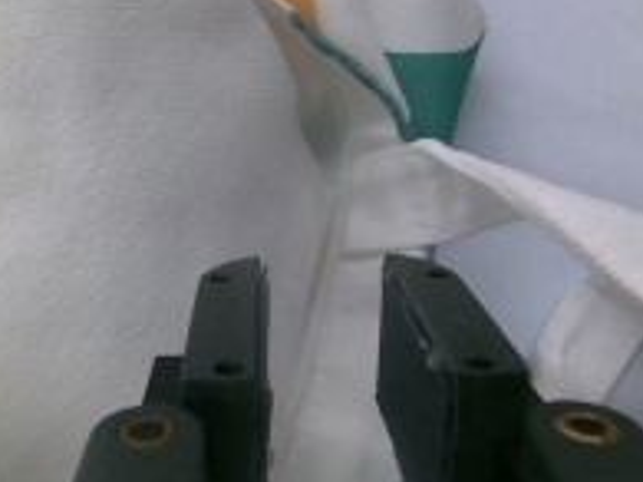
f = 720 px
i need the depth for the point at x=568, y=368
(in meters) 0.200 metres.
Taking the point at x=156, y=450 as the closer one, how much farther is the point at x=588, y=354? (in meters) Estimated 0.138 metres.
Along the viewing direction, how far away is the point at x=212, y=397? (in meters) Estimated at 0.073 metres.
Tell me the distance from the camera to the point at x=255, y=414. (in meters) Close to 0.075 metres.
Estimate the distance that separates the point at x=212, y=397 and the point at x=255, y=414. (in meters) Best guess: 0.005 metres.
Depth reading at the point at x=423, y=480? (in meters) Around 0.082 metres.
Is the gap between the camera and the point at x=578, y=424 smaller than 0.03 metres? Reply YES or NO. NO
Estimate, in the real 3D scene, the distance from the point at x=578, y=424 to the point at x=423, y=480. (in meters) It comes to 0.019 metres.
